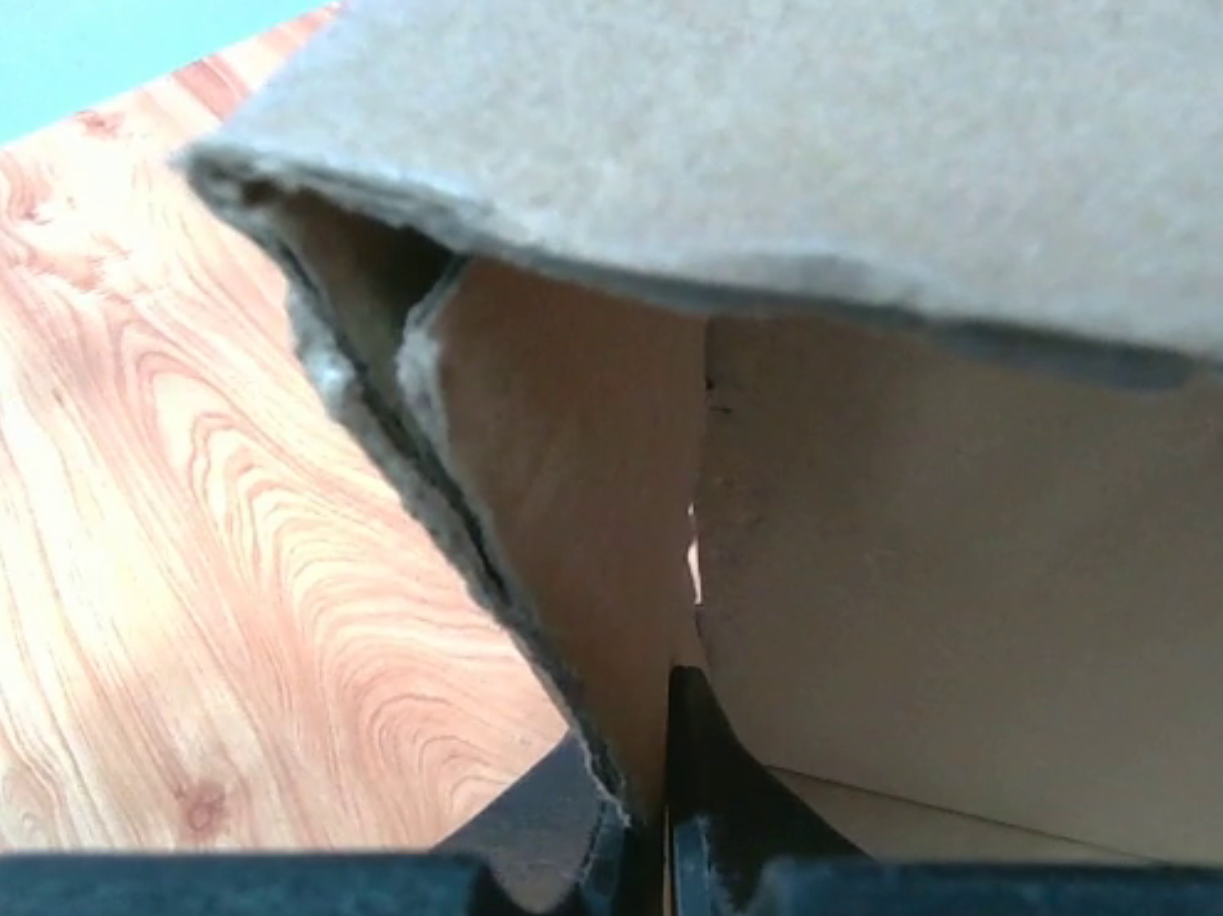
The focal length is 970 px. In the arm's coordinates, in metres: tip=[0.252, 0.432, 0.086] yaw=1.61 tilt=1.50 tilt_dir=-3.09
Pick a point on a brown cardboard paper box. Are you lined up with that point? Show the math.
Brown cardboard paper box: pixel (1018, 300)
Where the gripper would land if lowered straight down: (620, 687)
Error right in the picture ≈ 0.034 m
Error up in the picture ≈ -0.031 m, after correcting for the viewing angle (in raw pixels, the point is above the landing spot)
Picture right, in the arm's axes = (cos(yaw), sin(yaw)) = (cos(1.61), sin(1.61)) = (-0.039, 0.999)
Picture up, in the arm's axes = (-sin(yaw), cos(yaw)) = (-0.999, -0.039)
Move = error right · picture right + error up · picture up = 0.034 · (-0.039, 0.999) + (-0.031) · (-0.999, -0.039) = (0.030, 0.035) m
Target = tip + move = (0.252, 0.432) + (0.030, 0.035) = (0.282, 0.467) m
Distance to move = √(0.030² + 0.035²) = 0.046 m
Lined up (within 0.02 m)? 0.046 ≥ 0.02, so no
